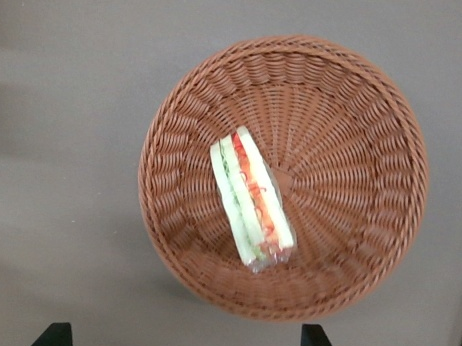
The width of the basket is 291 millimetres.
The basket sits 421 millimetres from the camera.
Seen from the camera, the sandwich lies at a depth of 355 millimetres.
